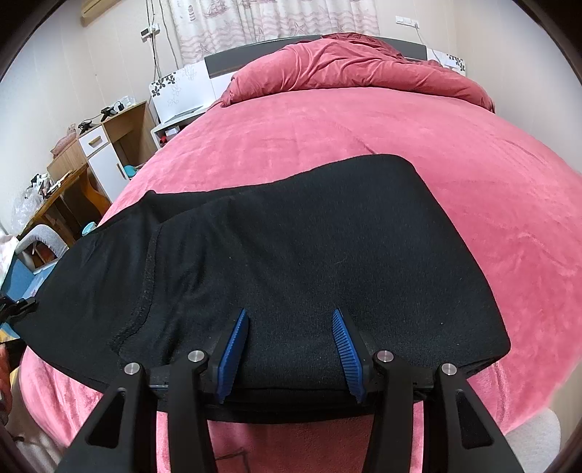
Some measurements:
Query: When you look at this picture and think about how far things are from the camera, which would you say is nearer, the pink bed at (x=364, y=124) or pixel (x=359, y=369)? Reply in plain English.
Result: In the comparison between the pink bed at (x=364, y=124) and pixel (x=359, y=369), the closer to the camera is pixel (x=359, y=369).
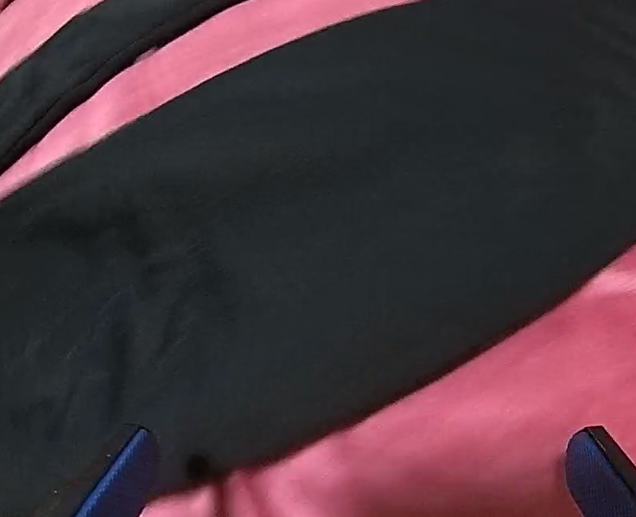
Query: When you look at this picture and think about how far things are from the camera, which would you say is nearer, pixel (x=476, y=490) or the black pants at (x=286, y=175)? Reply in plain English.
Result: In the comparison between pixel (x=476, y=490) and the black pants at (x=286, y=175), the closer to the camera is pixel (x=476, y=490).
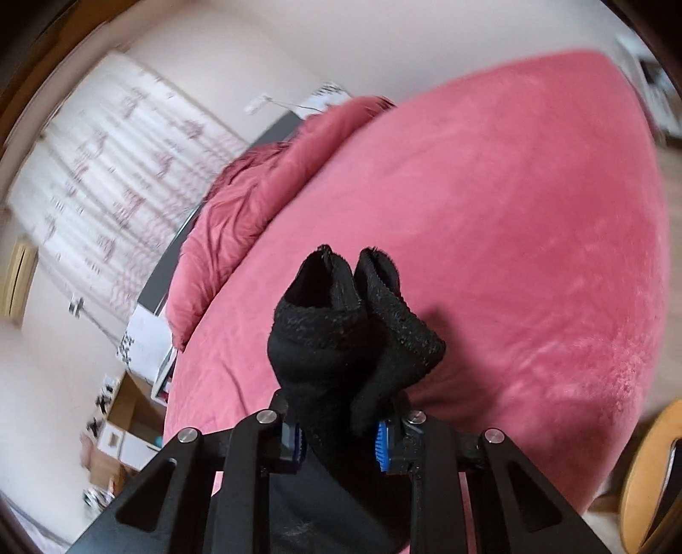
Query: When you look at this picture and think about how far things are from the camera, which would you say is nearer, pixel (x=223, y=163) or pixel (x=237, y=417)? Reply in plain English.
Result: In the comparison between pixel (x=223, y=163) and pixel (x=237, y=417), the closer to the camera is pixel (x=237, y=417).
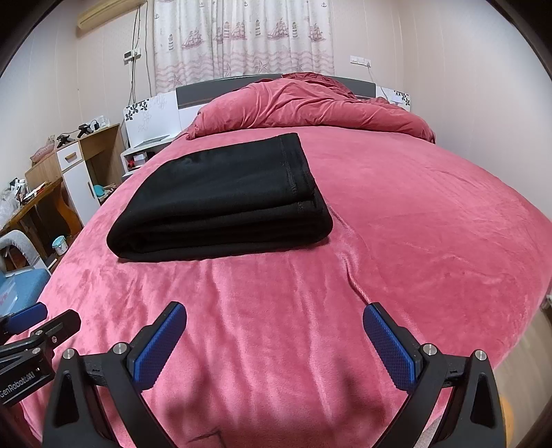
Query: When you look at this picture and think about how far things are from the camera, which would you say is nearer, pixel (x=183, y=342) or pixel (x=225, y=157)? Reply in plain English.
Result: In the comparison between pixel (x=183, y=342) and pixel (x=225, y=157), the closer to the camera is pixel (x=183, y=342).
